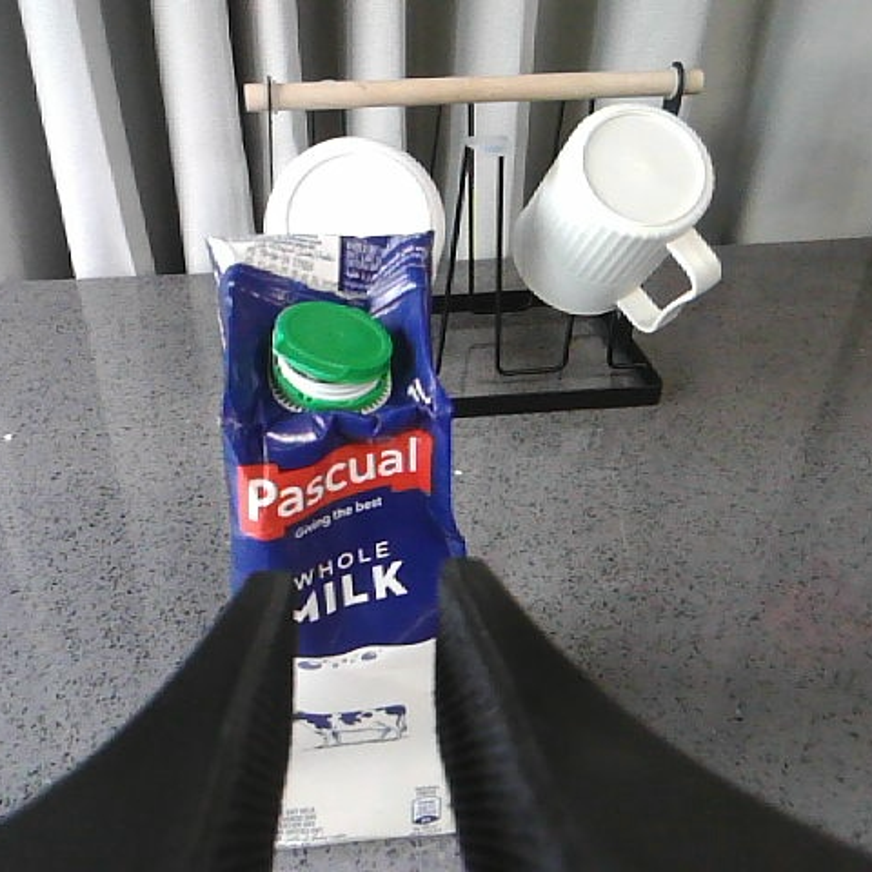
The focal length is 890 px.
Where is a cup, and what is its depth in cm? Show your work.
Position in the image: (618, 200)
Endpoints: (577, 313), (693, 131)
Apparent size = √((693 − 577)² + (313 − 131)²) = 216 px
Real size ≈ 11.3 cm
Distance = focal length × real size / apparent size = 890 × 11.3 / 216 = 46.6 cm
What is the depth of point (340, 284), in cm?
24.5
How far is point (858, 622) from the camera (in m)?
0.391
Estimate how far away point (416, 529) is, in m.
0.237
